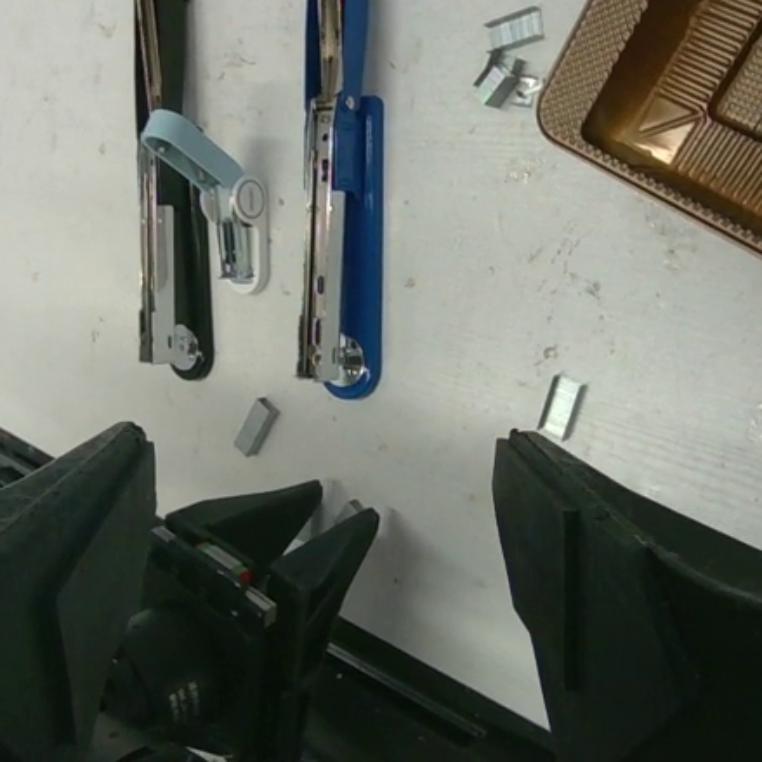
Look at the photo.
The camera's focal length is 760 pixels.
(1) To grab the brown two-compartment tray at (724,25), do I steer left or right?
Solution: Right
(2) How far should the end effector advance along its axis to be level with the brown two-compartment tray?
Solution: Roughly 0.182 metres
